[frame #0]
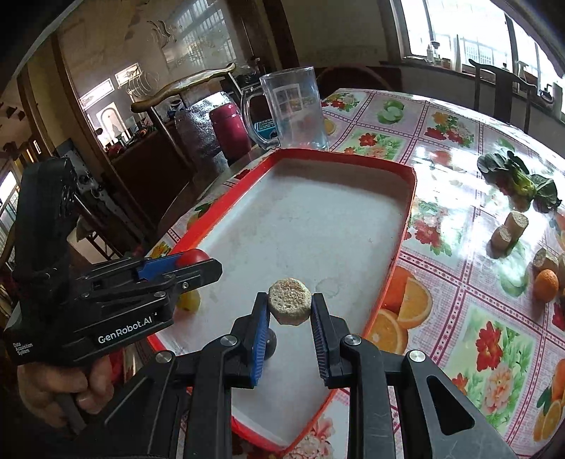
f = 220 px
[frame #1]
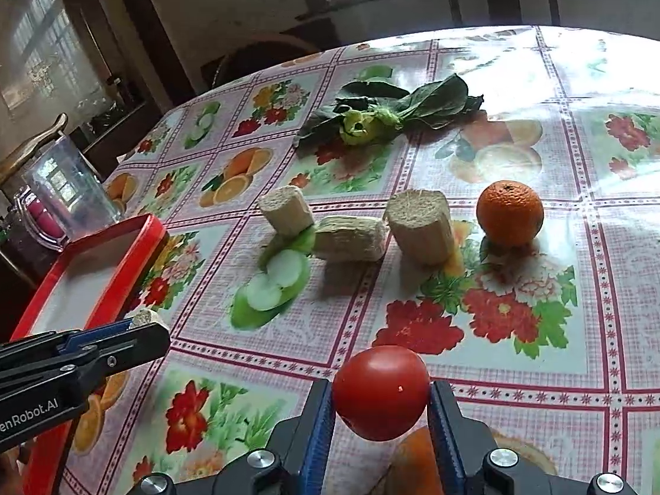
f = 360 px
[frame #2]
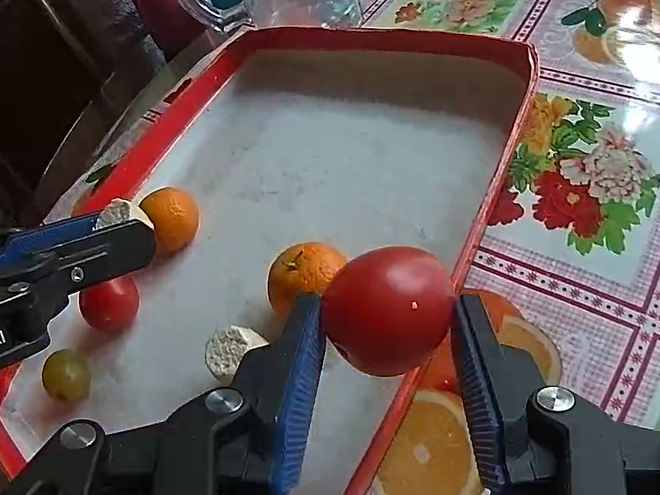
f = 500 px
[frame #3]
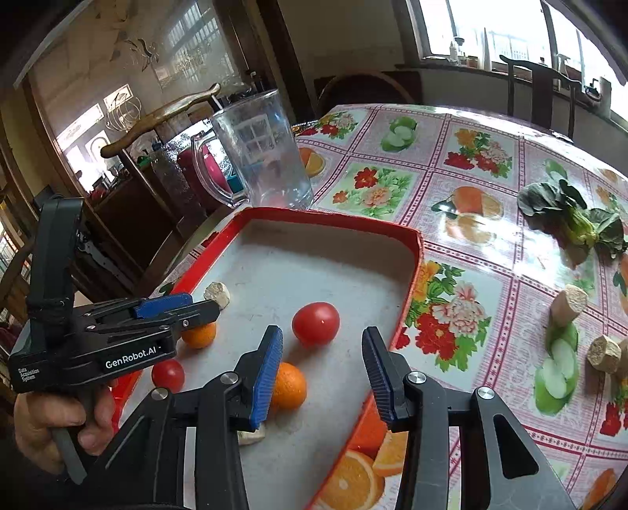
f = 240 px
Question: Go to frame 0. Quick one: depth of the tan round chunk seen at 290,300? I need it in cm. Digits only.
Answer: 10.6

